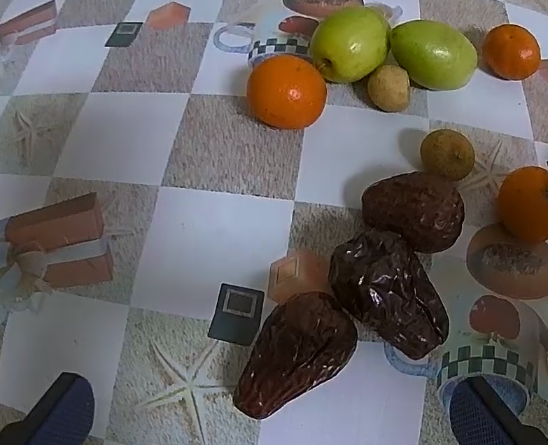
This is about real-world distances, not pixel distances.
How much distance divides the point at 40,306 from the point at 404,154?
0.649ft

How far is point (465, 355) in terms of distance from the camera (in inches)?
6.59

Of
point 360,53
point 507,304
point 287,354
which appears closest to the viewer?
point 287,354

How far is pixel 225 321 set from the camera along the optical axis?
0.18 m

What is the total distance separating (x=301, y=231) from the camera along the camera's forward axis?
0.644 feet

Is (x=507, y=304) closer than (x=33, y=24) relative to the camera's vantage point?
Yes

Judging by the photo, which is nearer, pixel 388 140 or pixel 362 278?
pixel 362 278

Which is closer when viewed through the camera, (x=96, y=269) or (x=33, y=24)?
(x=96, y=269)

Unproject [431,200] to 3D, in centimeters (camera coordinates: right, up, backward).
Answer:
(6.5, 1.0, -17.0)

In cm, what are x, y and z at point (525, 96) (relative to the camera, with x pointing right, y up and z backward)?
(15.6, 8.1, -22.7)

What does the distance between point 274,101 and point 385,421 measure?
151 millimetres

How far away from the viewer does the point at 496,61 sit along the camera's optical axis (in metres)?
0.22

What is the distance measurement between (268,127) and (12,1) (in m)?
0.28

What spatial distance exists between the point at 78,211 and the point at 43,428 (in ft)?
0.49

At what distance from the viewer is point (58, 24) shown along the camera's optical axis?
0.890 feet

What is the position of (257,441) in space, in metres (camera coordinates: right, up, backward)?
(-0.006, -0.089, -0.159)

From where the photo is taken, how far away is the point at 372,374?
0.550 feet

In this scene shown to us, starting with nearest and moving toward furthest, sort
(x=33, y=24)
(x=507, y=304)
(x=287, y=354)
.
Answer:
(x=287, y=354)
(x=507, y=304)
(x=33, y=24)

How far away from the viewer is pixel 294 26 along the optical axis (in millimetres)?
254

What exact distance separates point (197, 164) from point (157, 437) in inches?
5.17

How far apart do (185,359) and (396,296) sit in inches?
3.61

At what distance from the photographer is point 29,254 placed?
19.7 cm

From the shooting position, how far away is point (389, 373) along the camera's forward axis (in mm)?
167
